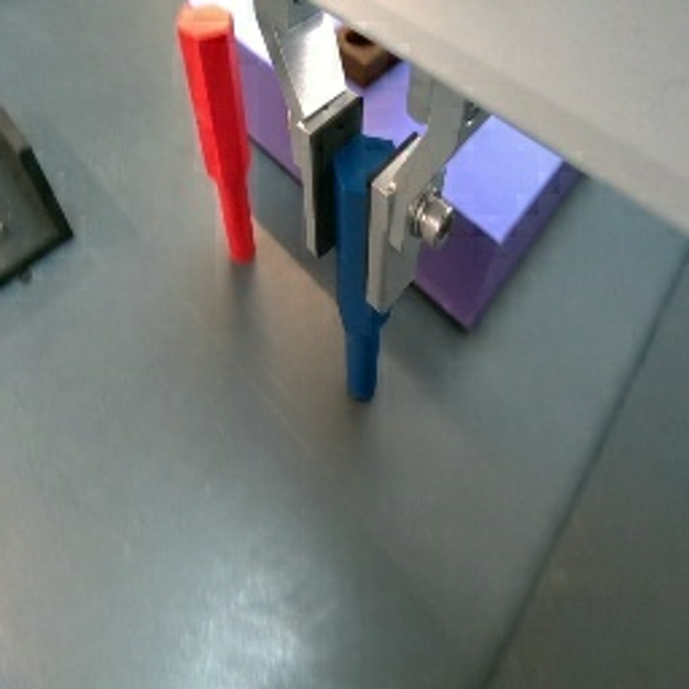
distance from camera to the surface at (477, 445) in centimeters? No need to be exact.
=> 20cm
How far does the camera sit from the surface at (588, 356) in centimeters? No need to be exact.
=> 22cm
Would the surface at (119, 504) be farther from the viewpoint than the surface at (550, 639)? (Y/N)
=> Y
